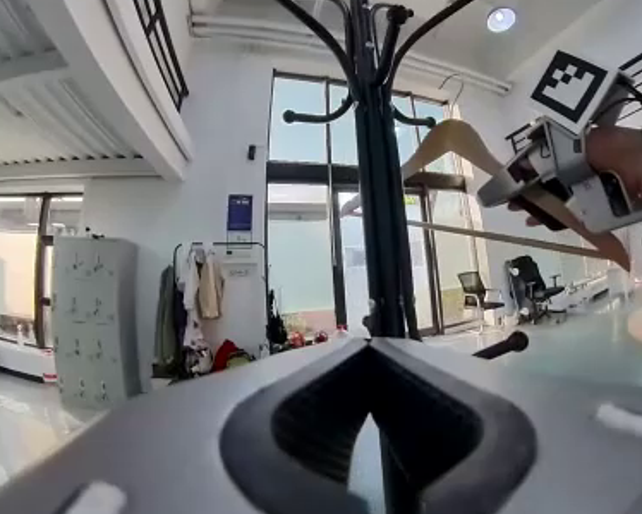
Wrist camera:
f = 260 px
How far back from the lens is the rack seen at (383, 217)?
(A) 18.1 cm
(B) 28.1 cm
(B)
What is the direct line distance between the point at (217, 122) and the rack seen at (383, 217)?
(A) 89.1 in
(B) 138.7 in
(B)
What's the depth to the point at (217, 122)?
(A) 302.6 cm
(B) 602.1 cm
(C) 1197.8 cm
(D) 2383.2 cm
(A)
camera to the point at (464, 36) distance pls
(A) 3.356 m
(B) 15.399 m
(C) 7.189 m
(A)
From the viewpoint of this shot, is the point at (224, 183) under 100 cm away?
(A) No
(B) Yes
(A)
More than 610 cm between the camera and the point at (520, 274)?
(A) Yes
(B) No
(B)
